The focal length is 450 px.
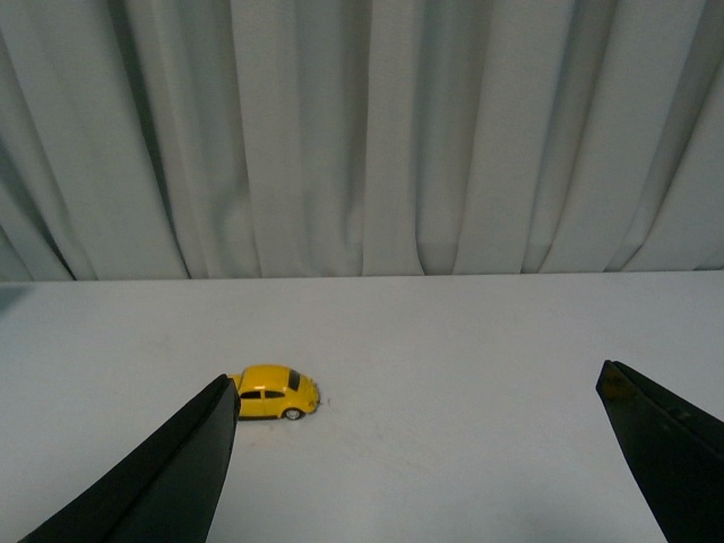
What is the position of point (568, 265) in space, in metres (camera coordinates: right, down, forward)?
(0.267, -0.015, 0.581)

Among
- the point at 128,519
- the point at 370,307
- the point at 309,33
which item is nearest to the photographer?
the point at 128,519

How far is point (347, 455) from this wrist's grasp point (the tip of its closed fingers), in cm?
31.5

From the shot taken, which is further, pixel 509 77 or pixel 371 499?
pixel 509 77

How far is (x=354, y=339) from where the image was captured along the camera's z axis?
0.538 m

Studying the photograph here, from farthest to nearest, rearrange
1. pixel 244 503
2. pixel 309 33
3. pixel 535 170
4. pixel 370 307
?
pixel 370 307 > pixel 535 170 > pixel 309 33 > pixel 244 503

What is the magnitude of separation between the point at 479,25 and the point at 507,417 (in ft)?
1.246

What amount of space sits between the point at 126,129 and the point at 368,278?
0.351m

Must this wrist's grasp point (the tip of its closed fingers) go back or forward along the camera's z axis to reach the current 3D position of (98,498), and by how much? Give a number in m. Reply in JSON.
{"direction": "back", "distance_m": 0.035}

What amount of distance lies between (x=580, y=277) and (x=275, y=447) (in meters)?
0.487

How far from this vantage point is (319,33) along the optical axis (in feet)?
1.394

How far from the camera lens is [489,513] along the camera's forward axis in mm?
340

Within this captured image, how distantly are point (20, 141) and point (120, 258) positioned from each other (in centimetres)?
16.2

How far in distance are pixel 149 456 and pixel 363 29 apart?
0.453m

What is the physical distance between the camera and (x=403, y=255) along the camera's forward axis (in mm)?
553

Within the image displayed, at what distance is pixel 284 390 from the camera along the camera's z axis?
38.1cm

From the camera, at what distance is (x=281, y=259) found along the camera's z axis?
561 mm

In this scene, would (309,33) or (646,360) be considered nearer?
(309,33)

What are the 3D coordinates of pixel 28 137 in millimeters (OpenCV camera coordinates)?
(-356, -149, 476)

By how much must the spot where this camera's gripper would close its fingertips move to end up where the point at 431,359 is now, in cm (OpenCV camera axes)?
(6.9, 6.9, 40.4)

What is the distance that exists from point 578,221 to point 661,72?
0.573ft

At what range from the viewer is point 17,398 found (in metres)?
0.455

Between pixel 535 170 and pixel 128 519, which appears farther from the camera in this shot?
pixel 535 170

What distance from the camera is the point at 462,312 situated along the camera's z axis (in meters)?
0.585

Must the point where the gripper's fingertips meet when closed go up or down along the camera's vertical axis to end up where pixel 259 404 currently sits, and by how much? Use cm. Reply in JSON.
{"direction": "down", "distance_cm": 8.7}

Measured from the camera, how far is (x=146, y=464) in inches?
2.83

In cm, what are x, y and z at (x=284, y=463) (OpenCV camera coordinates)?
(-6.6, 15.8, 38.0)
